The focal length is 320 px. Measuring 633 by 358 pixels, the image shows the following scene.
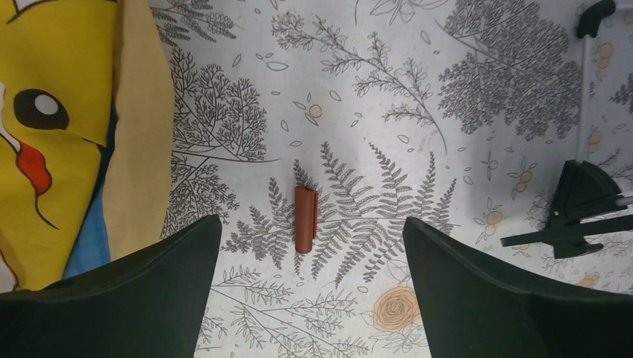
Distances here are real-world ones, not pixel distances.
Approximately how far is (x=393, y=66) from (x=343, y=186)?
0.076m

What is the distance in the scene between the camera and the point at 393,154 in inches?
7.90

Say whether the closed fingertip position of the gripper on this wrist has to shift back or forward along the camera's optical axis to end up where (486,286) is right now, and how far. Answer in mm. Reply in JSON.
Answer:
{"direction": "back", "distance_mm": 71}

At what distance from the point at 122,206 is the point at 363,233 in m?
0.140

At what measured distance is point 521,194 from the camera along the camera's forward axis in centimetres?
23.3

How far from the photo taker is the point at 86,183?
149mm

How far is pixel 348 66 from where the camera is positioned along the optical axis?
0.584 ft

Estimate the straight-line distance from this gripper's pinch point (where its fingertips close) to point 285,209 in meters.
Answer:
0.050

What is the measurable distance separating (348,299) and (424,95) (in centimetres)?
14.6

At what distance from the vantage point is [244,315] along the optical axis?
21.2 cm

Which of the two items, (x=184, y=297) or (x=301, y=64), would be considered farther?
(x=301, y=64)

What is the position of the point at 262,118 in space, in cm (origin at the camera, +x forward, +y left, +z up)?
(17.6, 3.1, 3.5)

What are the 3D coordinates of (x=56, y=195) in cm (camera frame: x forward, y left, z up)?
(14.8, 12.2, -0.6)

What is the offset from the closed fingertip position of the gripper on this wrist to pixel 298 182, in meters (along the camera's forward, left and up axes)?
(0.043, 0.009, 0.019)

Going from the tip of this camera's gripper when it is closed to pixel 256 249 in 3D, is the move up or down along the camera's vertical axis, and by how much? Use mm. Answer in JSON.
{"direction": "down", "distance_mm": 23}

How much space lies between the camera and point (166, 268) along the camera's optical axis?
0.095m

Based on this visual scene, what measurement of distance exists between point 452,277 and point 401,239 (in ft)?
0.416

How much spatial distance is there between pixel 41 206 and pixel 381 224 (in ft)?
0.604

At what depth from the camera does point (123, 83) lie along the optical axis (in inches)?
5.53

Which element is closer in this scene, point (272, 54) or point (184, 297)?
point (184, 297)

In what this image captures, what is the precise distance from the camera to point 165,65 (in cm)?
14.7

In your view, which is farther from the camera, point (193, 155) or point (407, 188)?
point (407, 188)

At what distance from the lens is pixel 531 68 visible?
204 millimetres

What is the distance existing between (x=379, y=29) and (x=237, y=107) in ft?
0.292

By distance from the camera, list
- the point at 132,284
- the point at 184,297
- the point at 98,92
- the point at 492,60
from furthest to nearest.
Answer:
the point at 492,60 → the point at 98,92 → the point at 184,297 → the point at 132,284

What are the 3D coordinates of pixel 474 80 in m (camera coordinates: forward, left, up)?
(0.198, -0.097, 0.063)

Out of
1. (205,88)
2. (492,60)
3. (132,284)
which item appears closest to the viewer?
(132,284)
